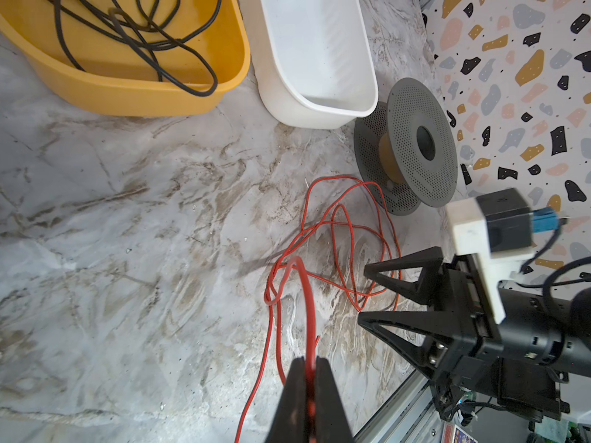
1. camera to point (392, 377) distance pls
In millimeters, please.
356 mm
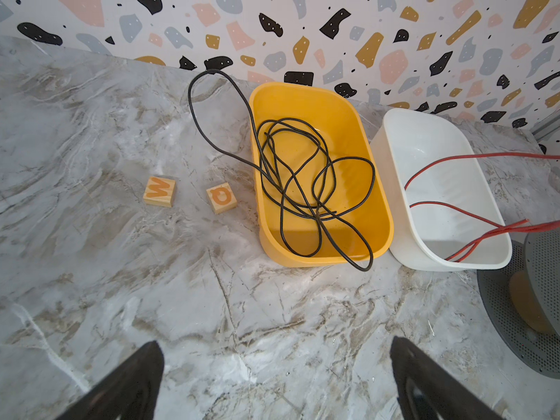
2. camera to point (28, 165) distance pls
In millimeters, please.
268 mm
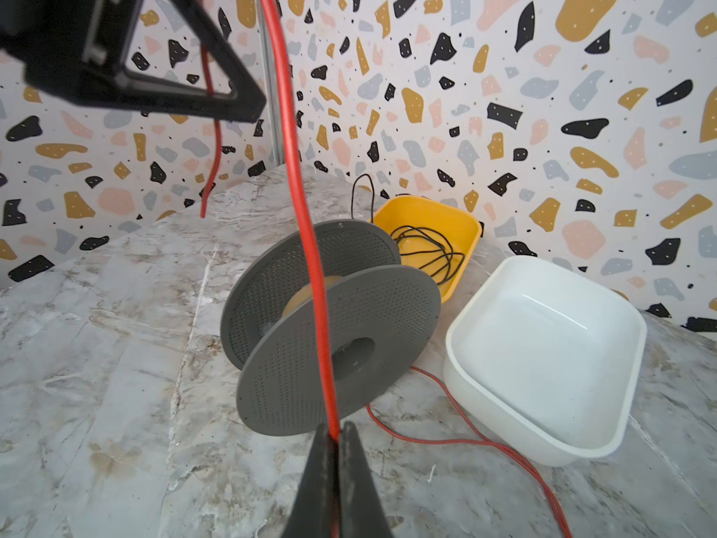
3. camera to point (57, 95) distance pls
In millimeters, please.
103 mm
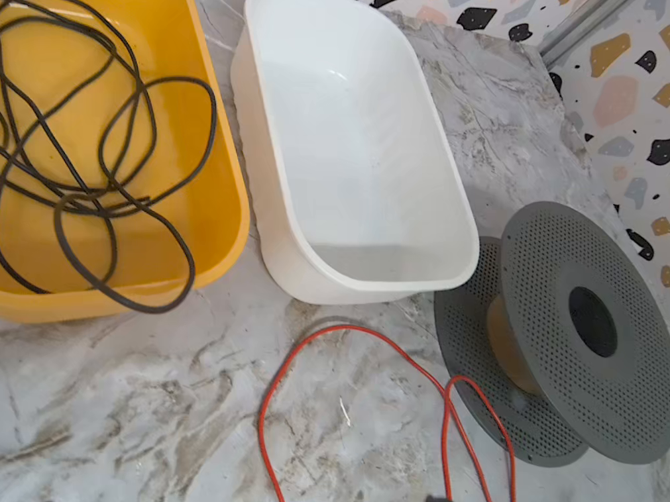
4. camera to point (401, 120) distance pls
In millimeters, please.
418 mm
